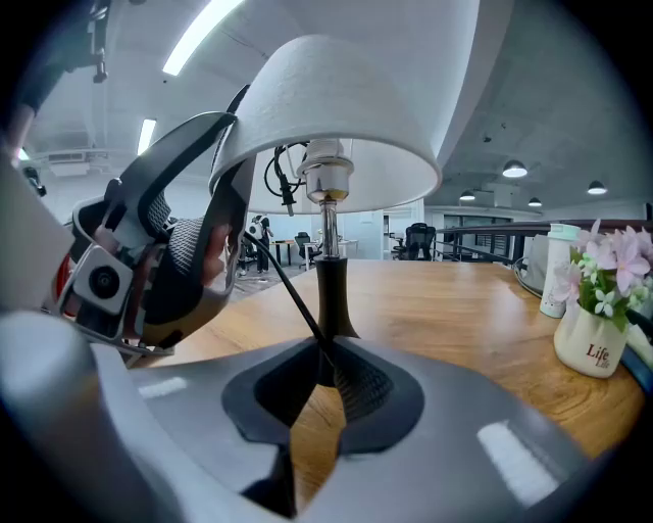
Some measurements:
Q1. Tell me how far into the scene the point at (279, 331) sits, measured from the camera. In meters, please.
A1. 0.245 meters

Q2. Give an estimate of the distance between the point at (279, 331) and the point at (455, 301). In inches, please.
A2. 15.1 inches

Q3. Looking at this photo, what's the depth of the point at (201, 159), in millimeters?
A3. 3254 millimeters

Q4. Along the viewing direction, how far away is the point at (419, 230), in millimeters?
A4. 2368 millimeters

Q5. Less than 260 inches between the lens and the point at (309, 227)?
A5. yes

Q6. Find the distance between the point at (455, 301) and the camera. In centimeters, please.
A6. 29.3 centimeters

